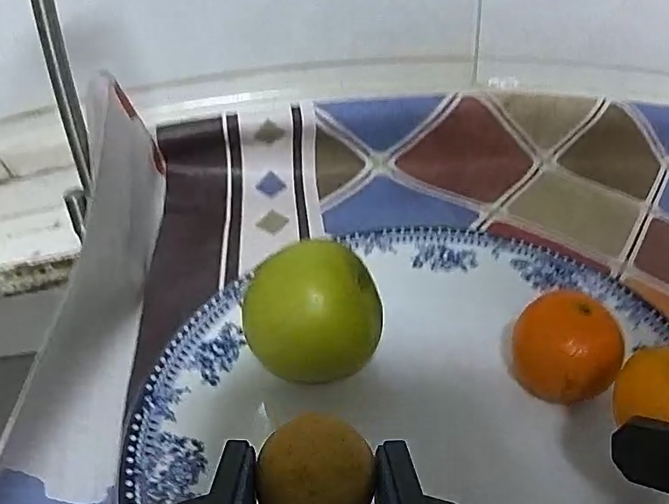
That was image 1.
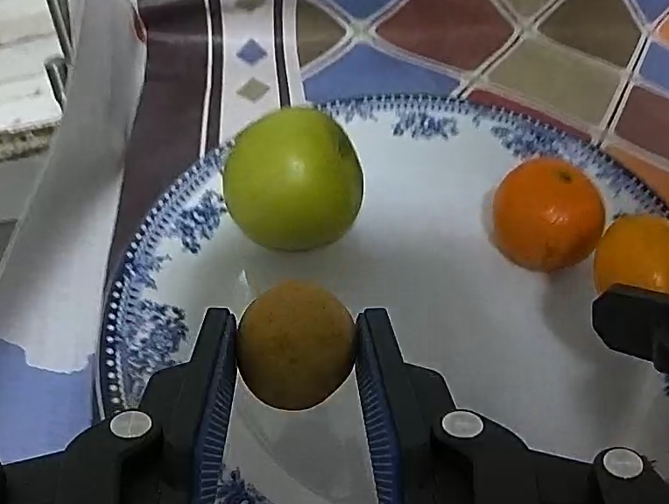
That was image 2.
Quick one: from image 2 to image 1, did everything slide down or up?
down
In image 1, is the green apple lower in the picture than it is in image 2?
yes
